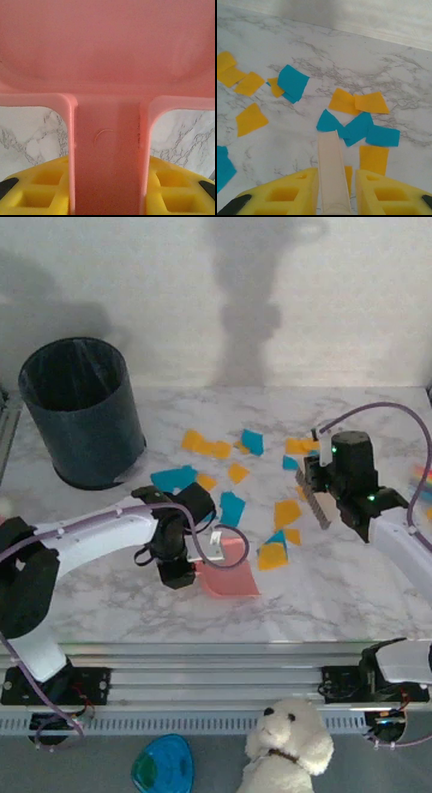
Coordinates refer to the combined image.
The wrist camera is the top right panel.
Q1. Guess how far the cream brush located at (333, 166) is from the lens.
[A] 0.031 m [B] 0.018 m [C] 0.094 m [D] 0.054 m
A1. C

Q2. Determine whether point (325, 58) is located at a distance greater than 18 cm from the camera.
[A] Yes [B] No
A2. A

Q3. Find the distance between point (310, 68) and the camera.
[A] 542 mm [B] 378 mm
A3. B

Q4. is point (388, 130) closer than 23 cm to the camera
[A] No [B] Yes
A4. A

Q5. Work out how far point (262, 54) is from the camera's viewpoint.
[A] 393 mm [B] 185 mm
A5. A

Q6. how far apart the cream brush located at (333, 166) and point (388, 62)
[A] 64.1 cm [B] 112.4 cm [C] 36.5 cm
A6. C

